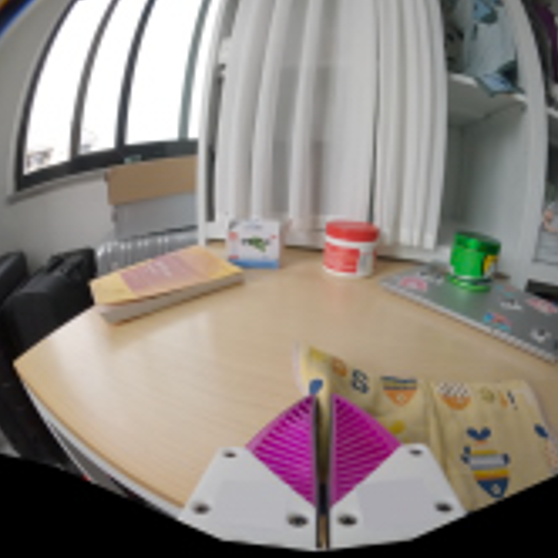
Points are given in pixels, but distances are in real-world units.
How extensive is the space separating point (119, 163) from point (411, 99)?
1.129 metres

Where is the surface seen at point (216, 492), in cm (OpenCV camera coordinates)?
(-2.2, 6.5, 7.1)

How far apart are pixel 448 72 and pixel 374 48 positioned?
0.573 feet

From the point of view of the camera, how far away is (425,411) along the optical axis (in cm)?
20.1

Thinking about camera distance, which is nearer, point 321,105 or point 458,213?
point 321,105

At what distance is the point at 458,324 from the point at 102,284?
0.548 metres

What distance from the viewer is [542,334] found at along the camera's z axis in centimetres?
27.5

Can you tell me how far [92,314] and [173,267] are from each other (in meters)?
0.169

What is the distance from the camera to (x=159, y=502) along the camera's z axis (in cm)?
15.0

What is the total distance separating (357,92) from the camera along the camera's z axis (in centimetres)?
50.6

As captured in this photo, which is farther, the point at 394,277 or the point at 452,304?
the point at 394,277

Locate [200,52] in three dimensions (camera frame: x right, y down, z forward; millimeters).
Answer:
(-418, -1066, 1033)

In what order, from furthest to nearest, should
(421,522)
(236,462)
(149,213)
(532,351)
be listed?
1. (149,213)
2. (532,351)
3. (236,462)
4. (421,522)

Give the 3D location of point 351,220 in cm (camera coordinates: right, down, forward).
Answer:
(15.0, -12.5, 59.8)

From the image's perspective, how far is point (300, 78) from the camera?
50.2 centimetres

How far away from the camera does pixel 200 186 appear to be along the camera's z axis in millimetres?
693

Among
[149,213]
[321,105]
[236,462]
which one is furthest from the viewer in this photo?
[149,213]

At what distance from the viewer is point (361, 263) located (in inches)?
19.47

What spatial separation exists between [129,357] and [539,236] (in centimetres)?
82.0

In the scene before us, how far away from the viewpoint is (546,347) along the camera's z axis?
24.7cm

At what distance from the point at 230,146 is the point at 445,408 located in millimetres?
586

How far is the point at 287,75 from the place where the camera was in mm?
519

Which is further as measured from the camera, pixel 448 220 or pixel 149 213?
pixel 448 220
